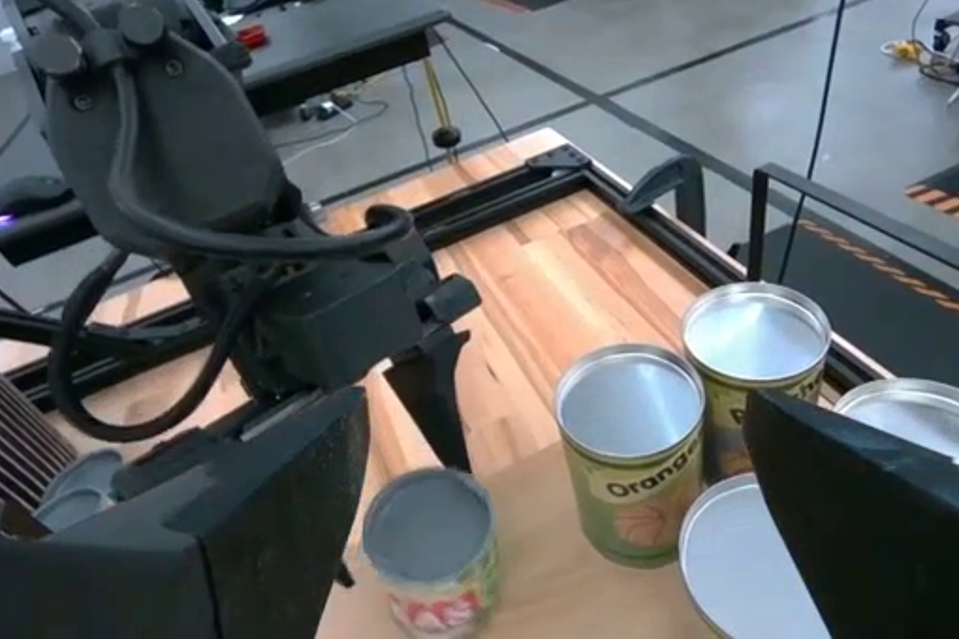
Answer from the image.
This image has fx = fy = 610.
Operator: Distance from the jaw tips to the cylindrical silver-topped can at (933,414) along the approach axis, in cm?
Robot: 12 cm.
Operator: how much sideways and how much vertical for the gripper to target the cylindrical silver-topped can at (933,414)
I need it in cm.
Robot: Right: 16 cm; down: 7 cm.
